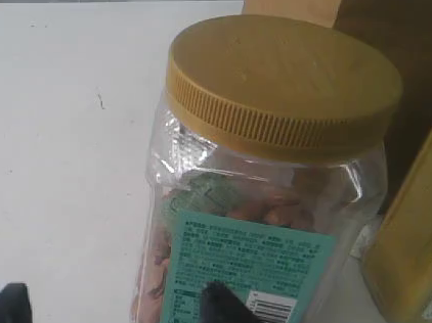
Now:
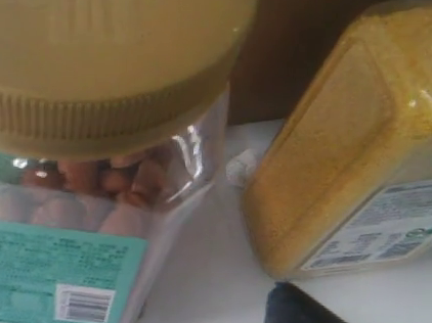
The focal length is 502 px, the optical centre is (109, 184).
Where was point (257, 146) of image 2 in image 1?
[372, 230]
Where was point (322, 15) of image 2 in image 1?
[421, 118]
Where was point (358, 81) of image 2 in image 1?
out of view
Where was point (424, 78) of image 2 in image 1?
out of view
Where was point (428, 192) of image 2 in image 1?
out of view
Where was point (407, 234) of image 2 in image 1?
out of view
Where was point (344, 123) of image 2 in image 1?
out of view
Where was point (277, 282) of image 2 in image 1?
out of view
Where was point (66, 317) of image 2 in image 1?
hidden
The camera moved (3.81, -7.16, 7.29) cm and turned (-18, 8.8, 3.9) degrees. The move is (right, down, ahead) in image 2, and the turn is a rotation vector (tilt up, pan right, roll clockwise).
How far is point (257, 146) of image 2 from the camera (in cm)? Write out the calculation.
Match in image 1: (372, 230)
Lens distortion: small
With the camera's turn undone = (372, 230) rotated by (18, -8.8, -3.9) degrees = (282, 57)
Shift in y = 57 - 146 = -89 px
Pixels from centre = 57 - 184 = -127 px
Depth = (focal length × move down - pixels from centre × move ahead) / shift = (502 × (-7.16) - (-127) × 7.29) / (-89) = (-3594.32 - (-925.83)) / (-89) = -2668.49 / (-89) = 30.0 cm
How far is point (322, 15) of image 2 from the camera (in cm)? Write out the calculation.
Match in image 1: (421, 118)
Lens distortion: small
With the camera's turn undone = (421, 118) rotated by (18, -8.8, -3.9) degrees = (336, -62)
Shift in y = -62 - 15 = -77 px
Pixels from centre = -62 - 184 = -246 px
Depth = (focal length × move down - pixels from centre × move ahead) / shift = (502 × (-7.16) - (-246) × 7.29) / (-77) = (-3594.32 - (-1793.34)) / (-77) = -1800.98 / (-77) = 23.4 cm
